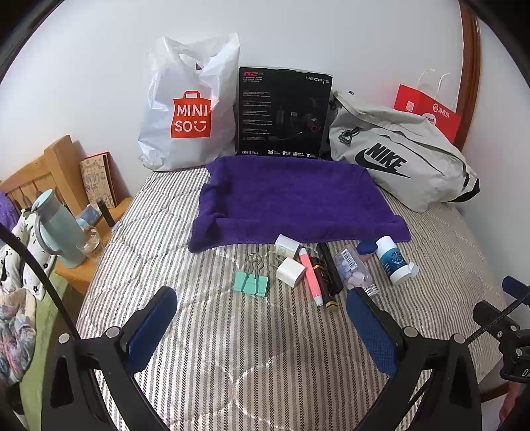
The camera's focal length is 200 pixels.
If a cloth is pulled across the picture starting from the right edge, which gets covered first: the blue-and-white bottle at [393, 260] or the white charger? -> The blue-and-white bottle
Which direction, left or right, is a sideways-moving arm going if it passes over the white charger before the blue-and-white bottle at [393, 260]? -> Right
